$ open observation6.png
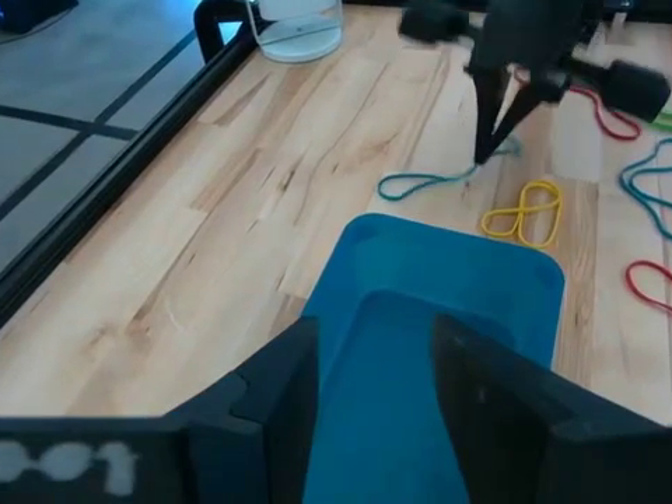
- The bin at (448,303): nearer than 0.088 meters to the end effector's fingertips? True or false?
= false
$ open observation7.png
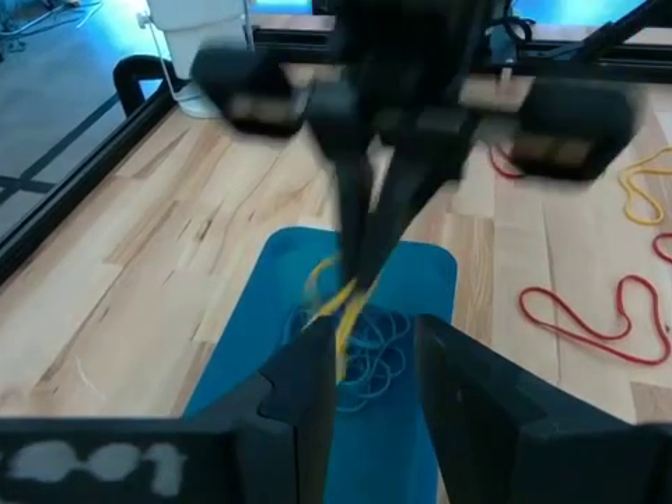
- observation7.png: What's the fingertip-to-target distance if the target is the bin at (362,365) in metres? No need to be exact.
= 0.20
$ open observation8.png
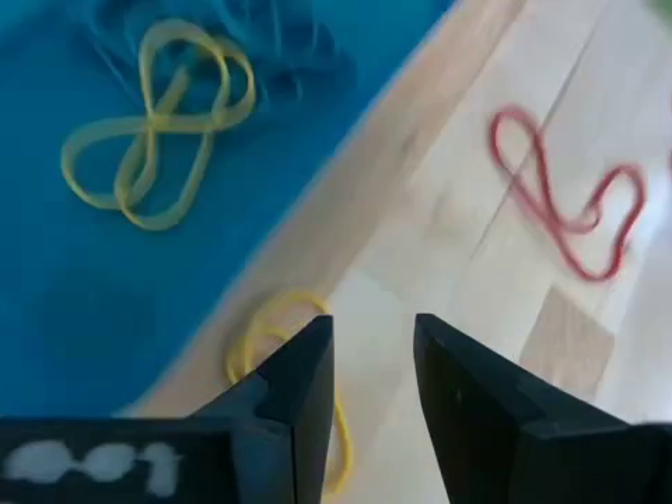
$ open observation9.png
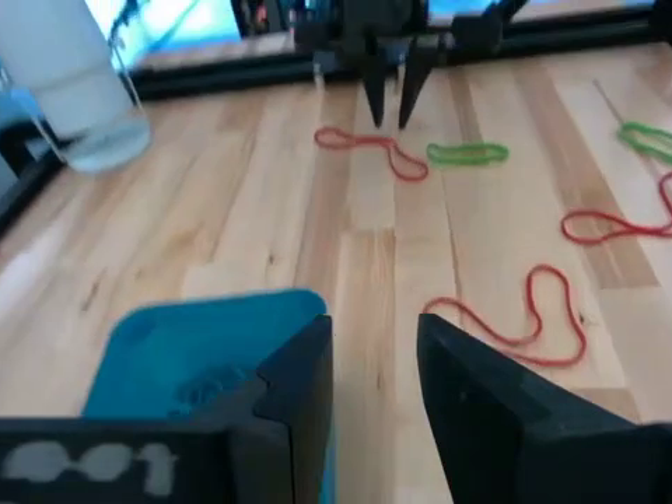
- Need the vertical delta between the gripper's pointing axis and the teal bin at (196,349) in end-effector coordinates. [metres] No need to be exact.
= down: 0.10
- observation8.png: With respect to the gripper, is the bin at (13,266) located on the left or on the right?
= left
